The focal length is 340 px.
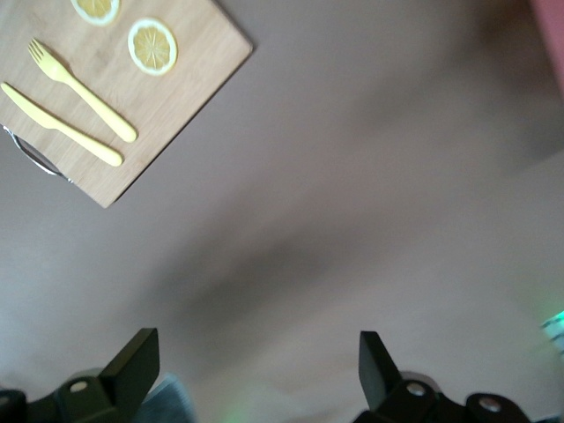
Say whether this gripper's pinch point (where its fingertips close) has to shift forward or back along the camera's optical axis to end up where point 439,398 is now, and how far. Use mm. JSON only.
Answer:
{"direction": "back", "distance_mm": 62}

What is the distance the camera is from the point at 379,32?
37.8 cm

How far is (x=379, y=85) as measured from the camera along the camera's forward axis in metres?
0.406

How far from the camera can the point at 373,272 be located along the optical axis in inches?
21.57

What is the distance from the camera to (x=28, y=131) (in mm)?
477

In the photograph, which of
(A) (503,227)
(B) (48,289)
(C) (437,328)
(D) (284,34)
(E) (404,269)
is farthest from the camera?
(B) (48,289)

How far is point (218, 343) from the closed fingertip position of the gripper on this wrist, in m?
0.569

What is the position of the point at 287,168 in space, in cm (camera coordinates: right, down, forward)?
(0.5, -6.1, 47.4)

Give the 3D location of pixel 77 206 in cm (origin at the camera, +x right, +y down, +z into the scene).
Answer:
(-33.7, -1.0, 55.1)

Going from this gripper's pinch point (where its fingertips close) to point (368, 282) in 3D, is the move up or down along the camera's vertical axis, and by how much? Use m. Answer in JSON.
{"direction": "down", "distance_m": 0.054}

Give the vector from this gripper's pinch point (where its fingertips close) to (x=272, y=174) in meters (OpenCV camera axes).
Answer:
(-0.005, -0.113, 0.318)

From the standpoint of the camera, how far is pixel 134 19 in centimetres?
39.2

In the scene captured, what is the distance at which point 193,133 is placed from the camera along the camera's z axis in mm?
465

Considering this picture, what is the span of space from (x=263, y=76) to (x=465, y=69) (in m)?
0.234

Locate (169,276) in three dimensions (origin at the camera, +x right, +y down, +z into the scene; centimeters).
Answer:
(-20.4, 11.3, 60.5)

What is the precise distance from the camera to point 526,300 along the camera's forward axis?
1.777 ft

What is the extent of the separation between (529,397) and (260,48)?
0.795 meters

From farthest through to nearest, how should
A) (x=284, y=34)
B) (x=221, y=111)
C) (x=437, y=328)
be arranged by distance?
(x=437, y=328), (x=221, y=111), (x=284, y=34)

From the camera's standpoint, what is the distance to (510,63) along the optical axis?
37.8cm

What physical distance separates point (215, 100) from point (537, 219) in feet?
1.532

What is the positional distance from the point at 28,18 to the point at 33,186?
0.253 m

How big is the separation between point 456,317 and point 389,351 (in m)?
0.139

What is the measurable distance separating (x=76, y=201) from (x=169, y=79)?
27.2 centimetres

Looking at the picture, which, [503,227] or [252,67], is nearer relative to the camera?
[252,67]

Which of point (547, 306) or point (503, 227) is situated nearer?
point (503, 227)

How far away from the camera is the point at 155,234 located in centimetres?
56.1

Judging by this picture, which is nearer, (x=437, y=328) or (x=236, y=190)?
(x=236, y=190)
